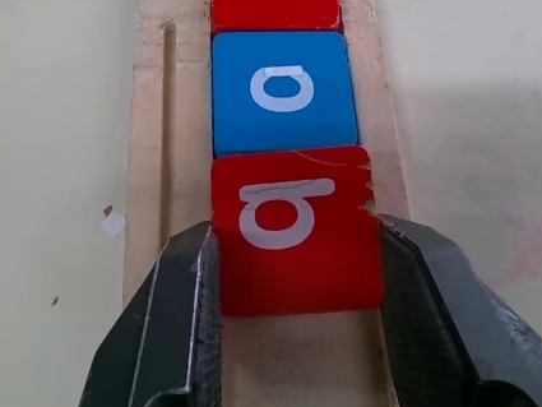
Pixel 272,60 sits 11.4 centimeters from the camera.
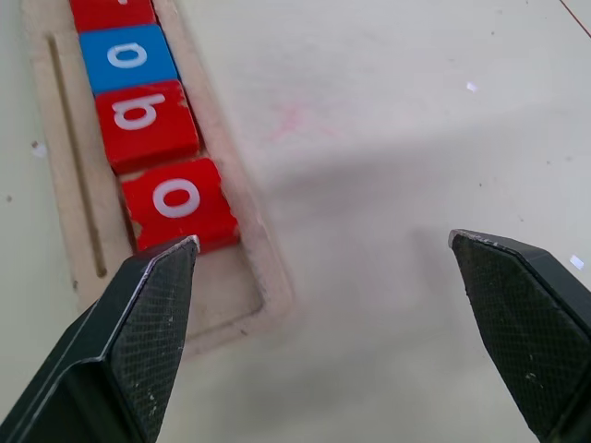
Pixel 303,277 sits 11.3 centimeters from the camera.
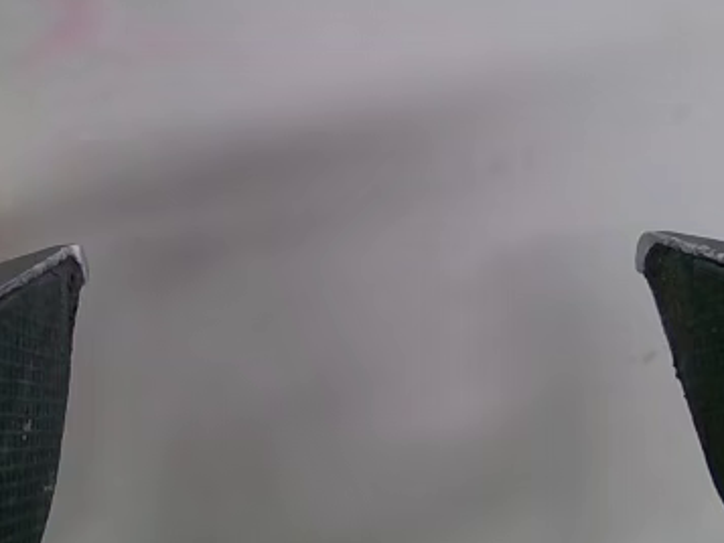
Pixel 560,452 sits 11.9 centimeters from the camera.
